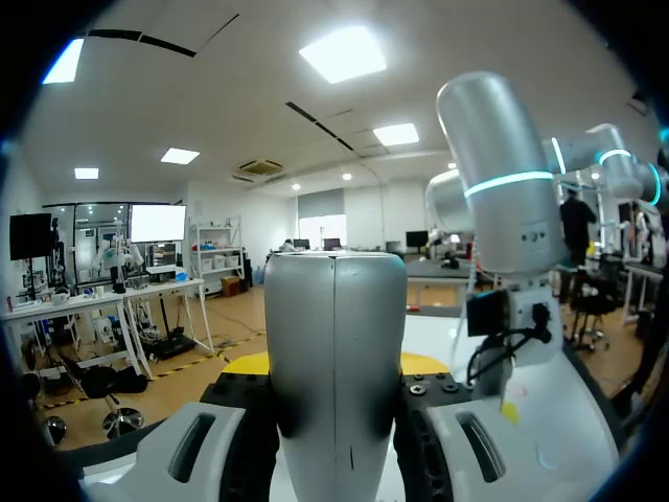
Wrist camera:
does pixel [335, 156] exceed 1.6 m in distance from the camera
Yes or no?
yes
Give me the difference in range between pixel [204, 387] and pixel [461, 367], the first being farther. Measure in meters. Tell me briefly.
Around 0.88 m deeper.
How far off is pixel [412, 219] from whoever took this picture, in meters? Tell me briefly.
Roughly 4.83 m.
